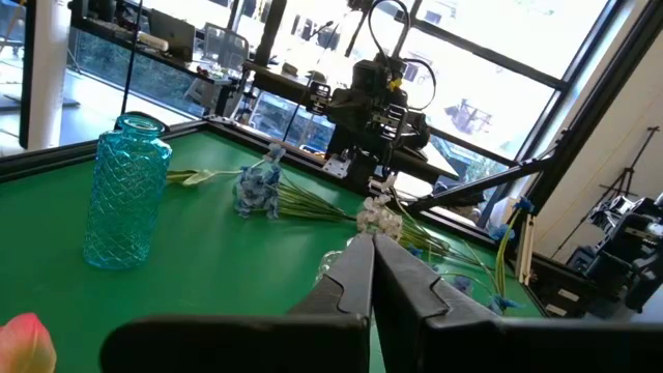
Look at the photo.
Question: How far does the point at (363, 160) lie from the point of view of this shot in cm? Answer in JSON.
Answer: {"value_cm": 74.9}

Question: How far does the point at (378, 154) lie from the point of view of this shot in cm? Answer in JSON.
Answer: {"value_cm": 73.2}

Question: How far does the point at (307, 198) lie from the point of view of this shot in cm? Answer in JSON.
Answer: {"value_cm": 61.5}

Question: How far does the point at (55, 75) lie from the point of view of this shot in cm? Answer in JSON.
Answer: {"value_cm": 192.0}

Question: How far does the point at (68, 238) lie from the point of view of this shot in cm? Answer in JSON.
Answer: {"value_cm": 32.6}

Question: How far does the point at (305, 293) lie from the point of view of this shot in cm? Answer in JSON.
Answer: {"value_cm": 39.0}

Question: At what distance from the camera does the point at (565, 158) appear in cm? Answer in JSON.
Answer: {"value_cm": 69.0}

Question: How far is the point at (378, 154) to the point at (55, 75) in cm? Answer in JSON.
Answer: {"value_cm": 216.8}

